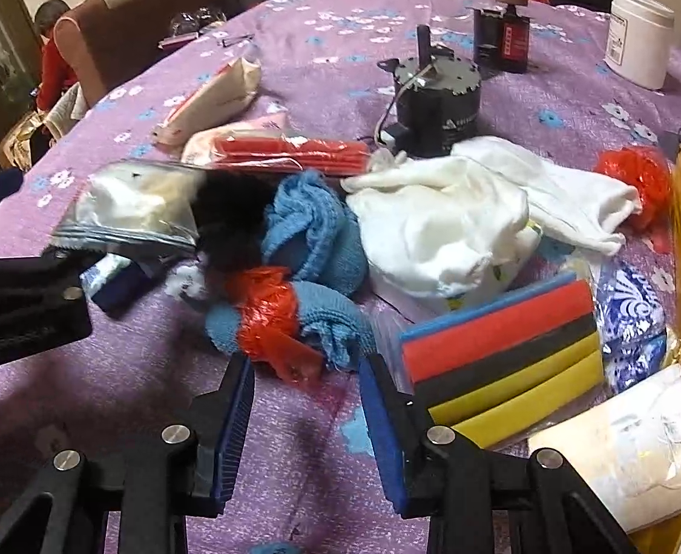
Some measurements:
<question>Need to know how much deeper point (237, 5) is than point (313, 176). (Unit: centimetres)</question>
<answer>Roughly 118.1 cm</answer>
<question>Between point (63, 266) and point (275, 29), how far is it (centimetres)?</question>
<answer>Roughly 51.1 cm</answer>
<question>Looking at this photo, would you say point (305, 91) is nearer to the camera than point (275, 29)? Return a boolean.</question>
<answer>True</answer>
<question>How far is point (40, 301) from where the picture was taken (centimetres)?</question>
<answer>Roughly 9.8 cm</answer>
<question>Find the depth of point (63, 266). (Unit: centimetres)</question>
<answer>Roughly 11.5 cm</answer>
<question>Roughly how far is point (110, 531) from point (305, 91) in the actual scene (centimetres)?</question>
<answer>Roughly 35.0 cm</answer>
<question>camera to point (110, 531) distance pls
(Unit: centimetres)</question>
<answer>Roughly 11.1 cm</answer>
